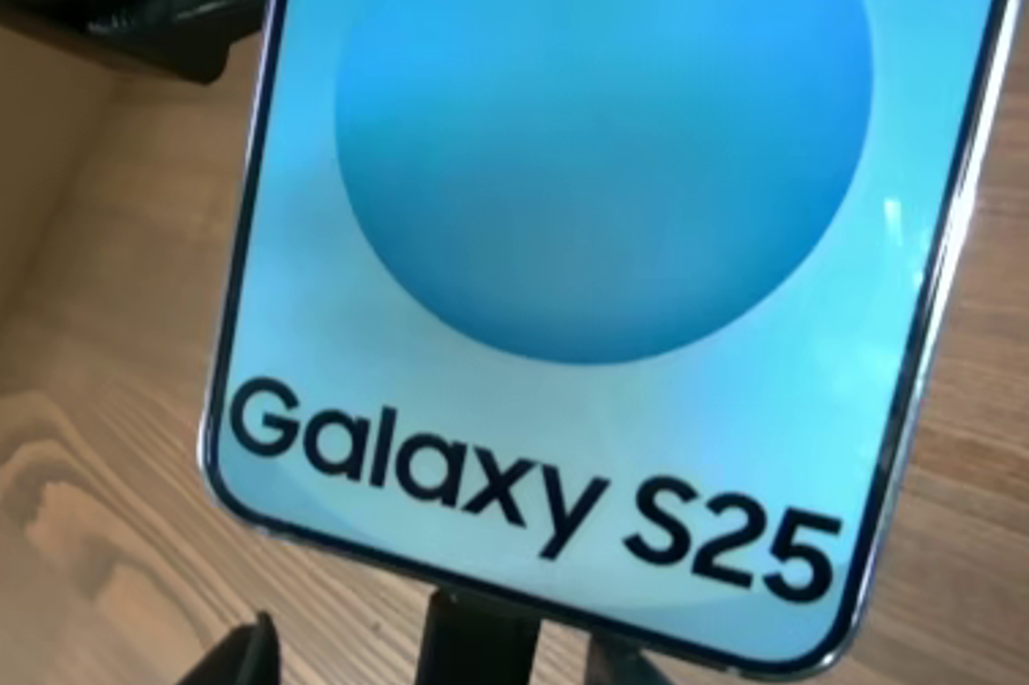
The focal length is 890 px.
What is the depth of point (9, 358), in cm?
80.7
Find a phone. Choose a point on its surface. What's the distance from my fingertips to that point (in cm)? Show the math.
Where the fingertips would meet: at (429, 666), depth ~ 9.5 cm
Phone: at (637, 58), depth ~ 8.2 cm
Ahead = object depth - fingertip depth = 8.2 - 9.5 = -1.3 cm
Right of the fingertips ~ 1.9 cm
Down from the fingertips ~ -6.1 cm
Distance = sqrt(ahead**2 + right**2 + down**2) = sqrt((-1.3)**2 + 1.9**2 + (-6.1)**2) = 6.5 cm
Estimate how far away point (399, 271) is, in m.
0.09
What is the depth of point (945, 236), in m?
0.07
